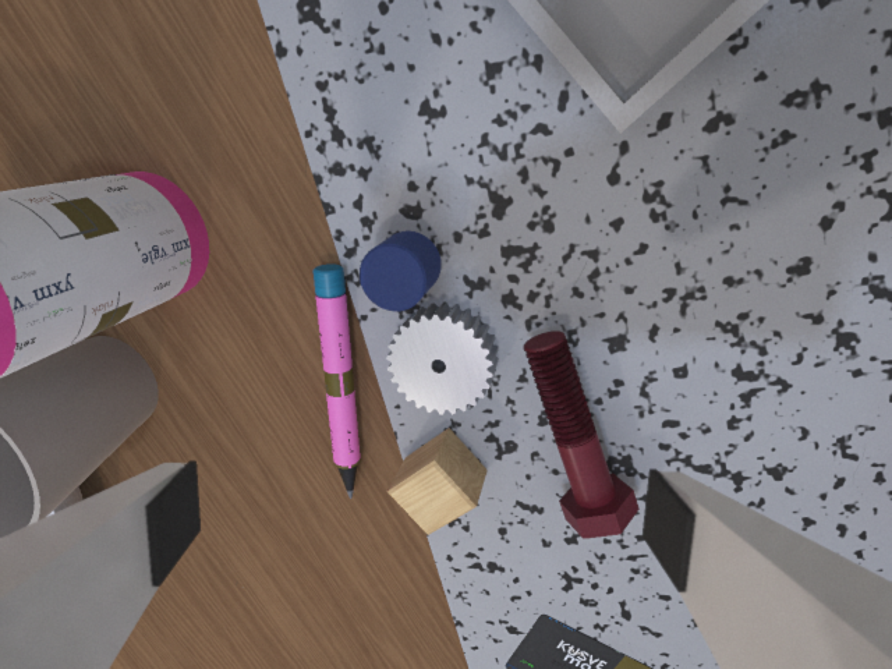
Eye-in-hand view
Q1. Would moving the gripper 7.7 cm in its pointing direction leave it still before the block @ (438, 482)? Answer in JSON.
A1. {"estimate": true}

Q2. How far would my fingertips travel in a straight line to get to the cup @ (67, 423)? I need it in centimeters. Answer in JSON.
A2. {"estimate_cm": 22.8}

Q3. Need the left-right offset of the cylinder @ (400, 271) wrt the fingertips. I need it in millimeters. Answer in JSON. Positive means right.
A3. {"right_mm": -11}

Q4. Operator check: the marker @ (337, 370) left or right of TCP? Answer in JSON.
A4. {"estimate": "left"}

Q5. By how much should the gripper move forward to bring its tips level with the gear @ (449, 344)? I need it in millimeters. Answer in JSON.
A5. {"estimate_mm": 136}

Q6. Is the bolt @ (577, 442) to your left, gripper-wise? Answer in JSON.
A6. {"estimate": false}

